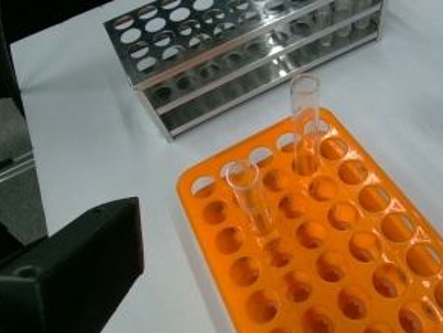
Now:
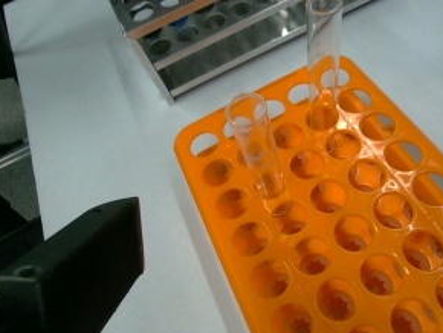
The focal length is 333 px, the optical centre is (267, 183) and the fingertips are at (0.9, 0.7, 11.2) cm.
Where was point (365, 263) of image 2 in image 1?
[342, 291]
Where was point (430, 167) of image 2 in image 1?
[395, 209]
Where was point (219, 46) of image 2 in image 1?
[215, 92]
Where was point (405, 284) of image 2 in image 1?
[373, 310]
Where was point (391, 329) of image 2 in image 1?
out of view
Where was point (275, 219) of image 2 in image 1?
[266, 253]
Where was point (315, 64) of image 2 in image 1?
[298, 116]
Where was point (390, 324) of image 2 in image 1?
out of view
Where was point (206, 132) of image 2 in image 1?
[205, 175]
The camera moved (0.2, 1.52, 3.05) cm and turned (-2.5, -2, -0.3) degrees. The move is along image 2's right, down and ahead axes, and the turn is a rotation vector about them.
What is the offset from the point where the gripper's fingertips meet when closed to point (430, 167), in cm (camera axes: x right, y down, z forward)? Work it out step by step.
Match in image 1: (395, 209)
Lens distortion: small
Corrected for the turn = (395, 209) rotated by (2.5, 2, 0.3) degrees = (408, 195)
Parallax in y = 195 - 167 = 28 px
Pixels from centre = 195 - 183 = 12 px
Depth = (focal length * move down - pixels from centre * move ahead) / parallax = (333 * 1.52 - 12 * 3.05) / 28 = (506.16 - 36.6) / 28 = 469.56 / 28 = 16.8 cm
Right of the camera = (x - centre x) * depth / focal length = (430 - 267) * 16.8 / 333 = 8.2 cm
Down from the camera = (y - centre y) * depth / focal length = (167 - 183) * 16.8 / 333 = -0.8 cm
Offset = (right, down, depth) - fingertips = (8.2, -0.8, 16.8) - (0.9, 0.7, 11.2) = (7.3, -1.5, 5.6) cm
Between the fingers? no
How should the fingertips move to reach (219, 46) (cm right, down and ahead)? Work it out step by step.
Match in image 1: (215, 92)
Lens distortion: small
Corrected for the turn = (215, 92) rotated by (2.5, 2, 0.3) degrees = (227, 76)
Parallax in y = 76 - 46 = 30 px
Pixels from centre = 76 - 183 = -107 px
Depth = (focal length * move down - pixels from centre * move ahead) / parallax = (333 * 1.52 - (-107) * 3.05) / 30 = (506.16 - (-326.35)) / 30 = 832.51 / 30 = 27.8 cm
Right of the camera = (x - centre x) * depth / focal length = (219 - 267) * 27.8 / 333 = -4.0 cm
Down from the camera = (y - centre y) * depth / focal length = (46 - 183) * 27.8 / 333 = -11.4 cm
Offset = (right, down, depth) - fingertips = (-4.0, -11.4, 27.8) - (0.9, 0.7, 11.2) = (-4.9, -12.1, 16.6) cm
Between the fingers? no
